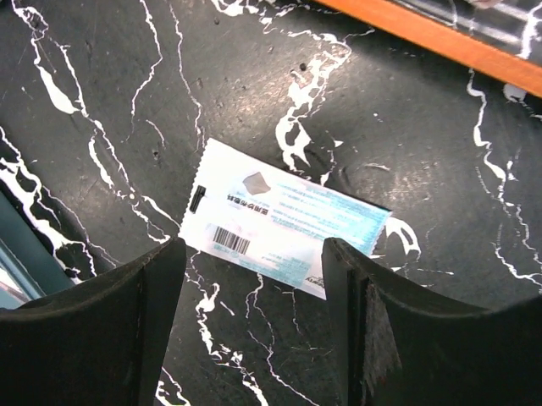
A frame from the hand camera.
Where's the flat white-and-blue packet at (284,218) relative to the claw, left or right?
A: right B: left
A
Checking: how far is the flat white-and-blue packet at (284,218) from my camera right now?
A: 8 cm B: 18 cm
B
